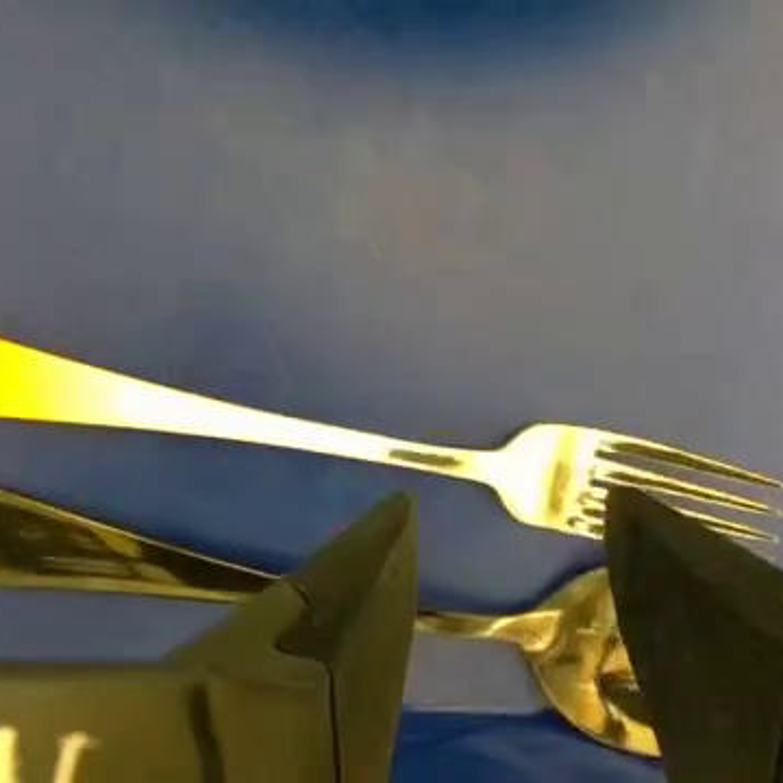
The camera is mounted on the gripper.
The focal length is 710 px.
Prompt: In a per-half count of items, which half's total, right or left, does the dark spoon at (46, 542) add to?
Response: left

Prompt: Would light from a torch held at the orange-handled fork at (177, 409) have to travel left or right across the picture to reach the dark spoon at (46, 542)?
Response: left

